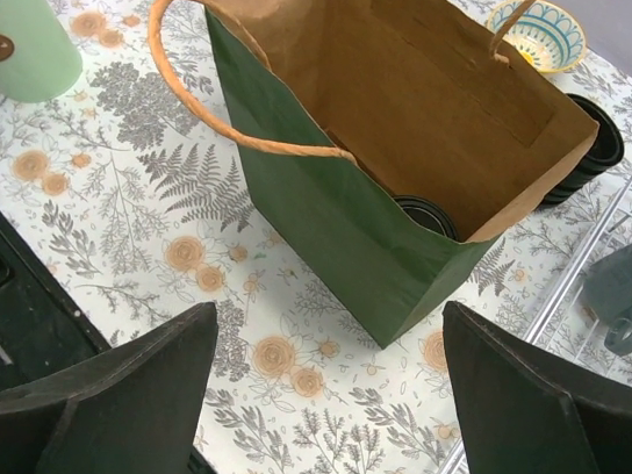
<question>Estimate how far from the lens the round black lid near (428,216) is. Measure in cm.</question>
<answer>Somewhere near 37.1 cm.</answer>
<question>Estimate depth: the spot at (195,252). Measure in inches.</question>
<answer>19.4 in, roughly.</answer>
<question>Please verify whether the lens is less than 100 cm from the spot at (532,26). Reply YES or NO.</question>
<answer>YES</answer>
